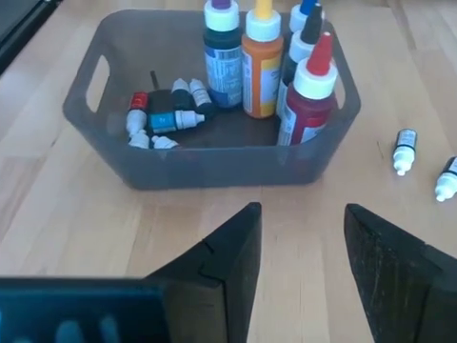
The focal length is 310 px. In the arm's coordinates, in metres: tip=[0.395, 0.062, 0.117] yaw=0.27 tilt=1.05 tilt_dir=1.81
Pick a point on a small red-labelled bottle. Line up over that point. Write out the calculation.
Small red-labelled bottle: at (309, 96)
Going straight down, the gripper lands at: (281, 313)
Error right in the image ≈ 0.014 m
Error up in the image ≈ 0.111 m
Image right, in the arm's axes = (cos(yaw), sin(yaw)) = (cos(0.27), sin(0.27)) = (0.964, 0.267)
Image up, in the arm's axes = (-sin(yaw), cos(yaw)) = (-0.267, 0.964)
Move = error right · image right + error up · image up = 0.014 · (0.964, 0.267) + 0.111 · (-0.267, 0.964) = (-0.016, 0.111) m
New position = tip + move = (0.395, 0.062) + (-0.016, 0.111) = (0.379, 0.173) m
Distance to move = √((-0.016)² + 0.111²) = 0.112 m
Lined up before the move (within 0.02 m)? 0.112 ≥ 0.02, so no
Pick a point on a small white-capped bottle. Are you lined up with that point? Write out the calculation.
Small white-capped bottle: at (407, 134)
Going straight down, the gripper lands at: (281, 313)
Error right in the image ≈ 0.118 m
Error up in the image ≈ 0.152 m
Image right, in the arm's axes = (cos(yaw), sin(yaw)) = (cos(0.27), sin(0.27)) = (0.964, 0.267)
Image up, in the arm's axes = (-sin(yaw), cos(yaw)) = (-0.267, 0.964)
Move = error right · image right + error up · image up = 0.118 · (0.964, 0.267) + 0.152 · (-0.267, 0.964) = (0.073, 0.178) m
New position = tip + move = (0.395, 0.062) + (0.073, 0.178) = (0.468, 0.240) m
Distance to move = √(0.073² + 0.178²) = 0.192 m
Lined up (within 0.02 m)? 0.192 ≥ 0.02, so no
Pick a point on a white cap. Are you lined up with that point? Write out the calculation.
White cap: at (221, 18)
Going straight down, the gripper lands at: (281, 313)
Error right in the image ≈ -0.052 m
Error up in the image ≈ 0.184 m
Image right, in the arm's axes = (cos(yaw), sin(yaw)) = (cos(0.27), sin(0.27)) = (0.964, 0.267)
Image up, in the arm's axes = (-sin(yaw), cos(yaw)) = (-0.267, 0.964)
Move = error right · image right + error up · image up = -0.052 · (0.964, 0.267) + 0.184 · (-0.267, 0.964) = (-0.099, 0.163) m
New position = tip + move = (0.395, 0.062) + (-0.099, 0.163) = (0.296, 0.225) m
Distance to move = √((-0.099)² + 0.163²) = 0.191 m
Lined up (within 0.02 m)? 0.191 ≥ 0.02, so no
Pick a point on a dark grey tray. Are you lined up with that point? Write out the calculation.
Dark grey tray: at (147, 39)
Going straight down, the gripper lands at: (281, 313)
Error right in the image ≈ -0.123 m
Error up in the image ≈ 0.205 m
Image right, in the arm's axes = (cos(yaw), sin(yaw)) = (cos(0.27), sin(0.27)) = (0.964, 0.267)
Image up, in the arm's axes = (-sin(yaw), cos(yaw)) = (-0.267, 0.964)
Move = error right · image right + error up · image up = -0.123 · (0.964, 0.267) + 0.205 · (-0.267, 0.964) = (-0.173, 0.165) m
New position = tip + move = (0.395, 0.062) + (-0.173, 0.165) = (0.222, 0.227) m
Distance to move = √((-0.173)² + 0.165²) = 0.239 m
Lined up (within 0.02 m)? 0.239 ≥ 0.02, so no
